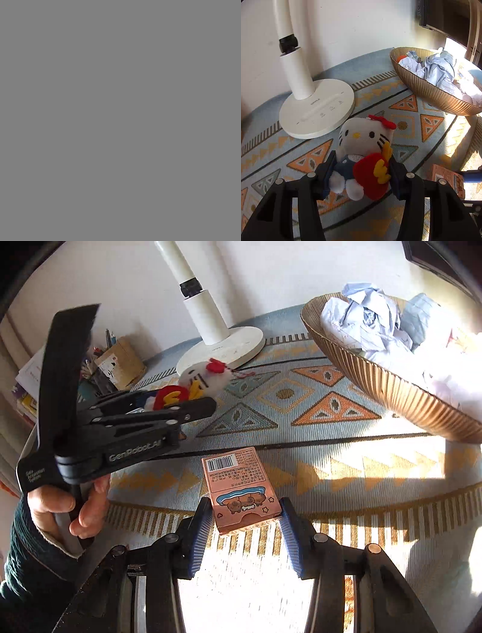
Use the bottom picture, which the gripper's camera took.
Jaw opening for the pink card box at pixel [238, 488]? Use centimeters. About 3.9 centimeters.
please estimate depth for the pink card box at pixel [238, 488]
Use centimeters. About 11.6 centimeters.
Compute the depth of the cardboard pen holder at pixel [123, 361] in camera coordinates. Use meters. About 0.325 meters.
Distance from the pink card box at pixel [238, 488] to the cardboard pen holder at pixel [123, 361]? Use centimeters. About 41.7 centimeters.
